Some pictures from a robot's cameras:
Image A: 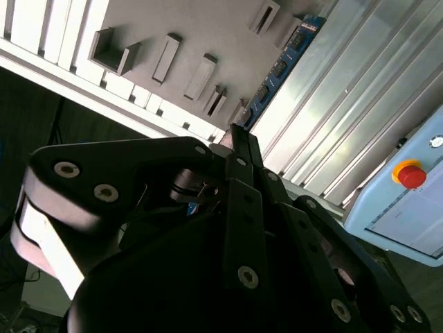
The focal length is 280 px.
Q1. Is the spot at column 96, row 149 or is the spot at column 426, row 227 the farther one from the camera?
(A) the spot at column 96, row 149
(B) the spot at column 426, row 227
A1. (B)

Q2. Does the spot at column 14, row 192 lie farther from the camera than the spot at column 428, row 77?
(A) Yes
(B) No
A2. (A)

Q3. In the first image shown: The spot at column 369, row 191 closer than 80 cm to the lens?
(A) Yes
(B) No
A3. (A)

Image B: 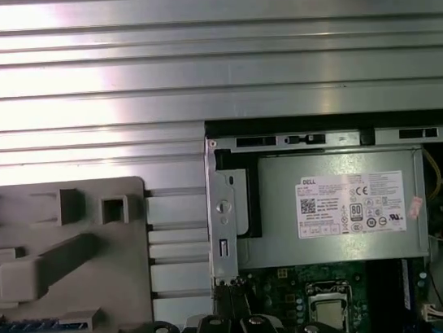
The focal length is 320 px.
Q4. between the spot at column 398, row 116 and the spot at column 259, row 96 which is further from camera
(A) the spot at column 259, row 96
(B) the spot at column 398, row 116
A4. (A)

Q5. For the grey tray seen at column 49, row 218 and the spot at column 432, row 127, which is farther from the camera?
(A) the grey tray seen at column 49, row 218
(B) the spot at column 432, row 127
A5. (A)

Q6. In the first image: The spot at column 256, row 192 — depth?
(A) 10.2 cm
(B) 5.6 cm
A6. (A)

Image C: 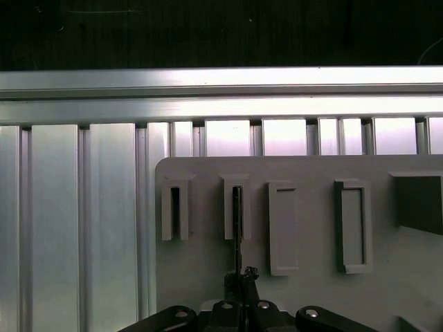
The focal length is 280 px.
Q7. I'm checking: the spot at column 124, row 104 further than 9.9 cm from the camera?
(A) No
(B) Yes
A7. (B)

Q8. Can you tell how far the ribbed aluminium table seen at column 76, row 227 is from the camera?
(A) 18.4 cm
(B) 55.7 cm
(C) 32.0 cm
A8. (A)

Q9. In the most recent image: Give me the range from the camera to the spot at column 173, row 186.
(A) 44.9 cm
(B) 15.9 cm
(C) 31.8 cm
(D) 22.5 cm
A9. (B)

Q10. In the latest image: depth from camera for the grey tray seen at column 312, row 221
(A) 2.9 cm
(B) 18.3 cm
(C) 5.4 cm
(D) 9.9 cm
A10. (B)

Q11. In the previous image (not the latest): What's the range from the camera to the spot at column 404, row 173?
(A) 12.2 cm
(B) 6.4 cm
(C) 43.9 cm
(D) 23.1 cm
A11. (D)

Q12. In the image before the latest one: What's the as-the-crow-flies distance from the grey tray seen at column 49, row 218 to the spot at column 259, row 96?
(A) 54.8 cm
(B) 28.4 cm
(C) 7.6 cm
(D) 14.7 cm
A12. (B)

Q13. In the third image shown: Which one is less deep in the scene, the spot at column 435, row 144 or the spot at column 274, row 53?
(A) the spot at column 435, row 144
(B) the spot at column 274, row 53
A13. (A)

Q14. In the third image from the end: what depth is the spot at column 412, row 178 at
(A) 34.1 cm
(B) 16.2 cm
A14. (A)

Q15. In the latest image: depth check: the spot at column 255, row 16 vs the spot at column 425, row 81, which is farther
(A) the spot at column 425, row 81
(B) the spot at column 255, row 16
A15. (B)

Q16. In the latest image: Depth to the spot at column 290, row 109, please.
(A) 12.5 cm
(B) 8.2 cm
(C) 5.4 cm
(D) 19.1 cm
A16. (D)

